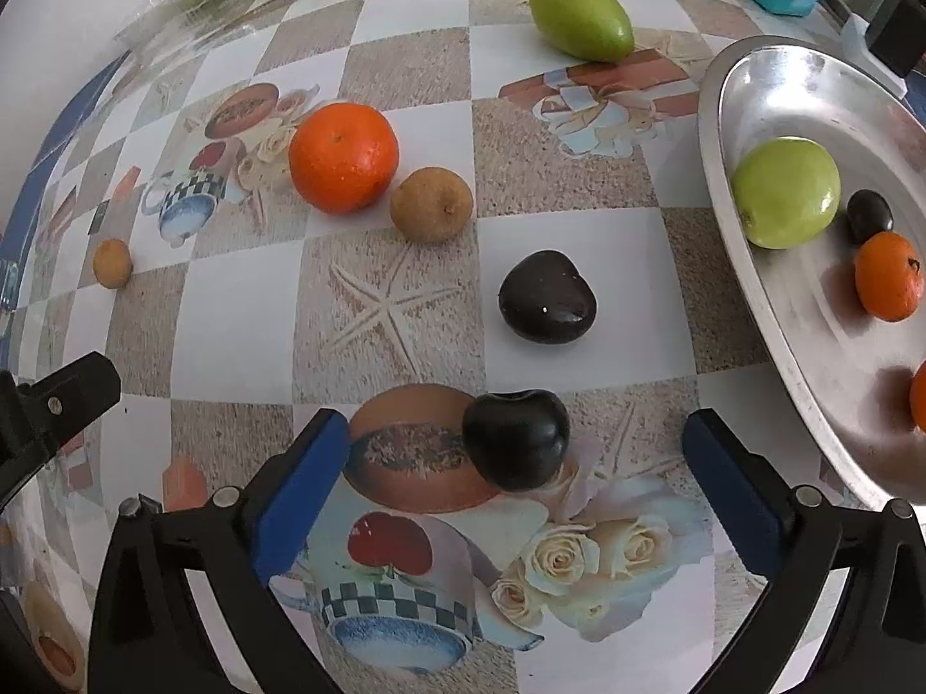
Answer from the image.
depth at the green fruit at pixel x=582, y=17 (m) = 0.140
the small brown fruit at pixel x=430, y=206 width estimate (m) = 0.026
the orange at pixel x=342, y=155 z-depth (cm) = 11.3
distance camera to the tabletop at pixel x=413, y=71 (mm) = 164
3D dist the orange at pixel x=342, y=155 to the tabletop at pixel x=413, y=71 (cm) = 8.2
